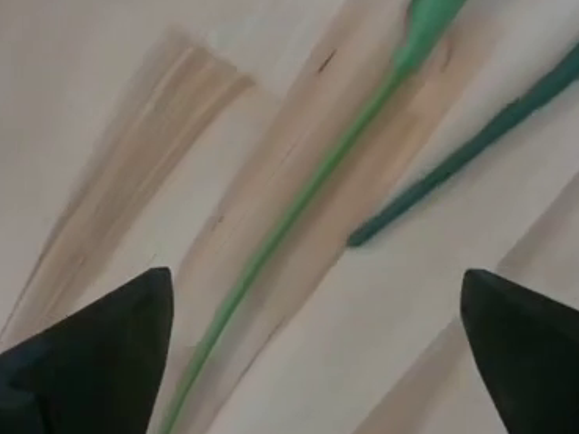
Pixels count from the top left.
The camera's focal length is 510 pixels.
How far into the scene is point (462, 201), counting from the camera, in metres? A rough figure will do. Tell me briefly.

0.18 m, roughly.

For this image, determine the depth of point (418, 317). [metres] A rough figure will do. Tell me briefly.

0.18 m or so.

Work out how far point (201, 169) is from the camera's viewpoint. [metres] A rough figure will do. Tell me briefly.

Approximately 0.17 m.

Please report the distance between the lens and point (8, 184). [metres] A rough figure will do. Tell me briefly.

0.17 m or so.

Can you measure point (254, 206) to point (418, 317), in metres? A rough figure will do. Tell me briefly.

0.07 m

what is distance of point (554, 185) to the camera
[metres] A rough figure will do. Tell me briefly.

It's about 0.18 m away.

